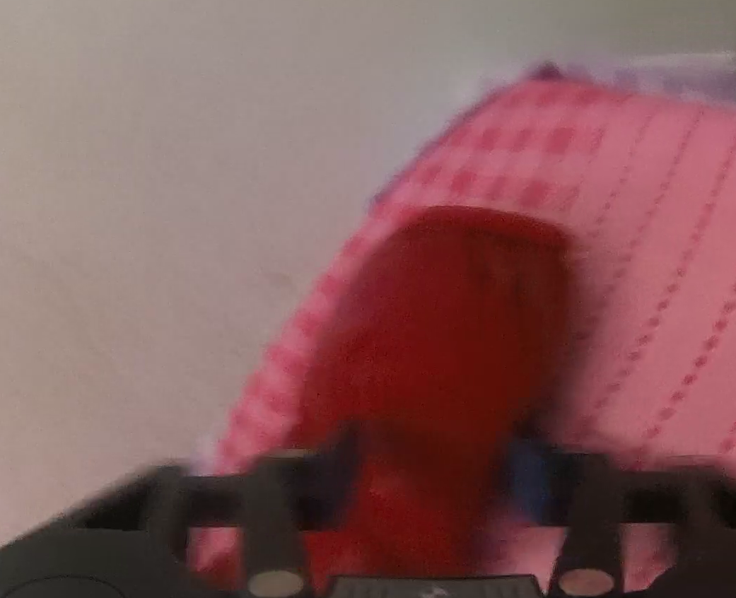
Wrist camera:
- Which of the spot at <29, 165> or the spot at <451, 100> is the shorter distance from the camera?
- The spot at <29, 165>
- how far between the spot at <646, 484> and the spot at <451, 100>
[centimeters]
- 29.0 centimetres
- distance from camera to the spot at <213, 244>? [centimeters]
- 31.6 centimetres
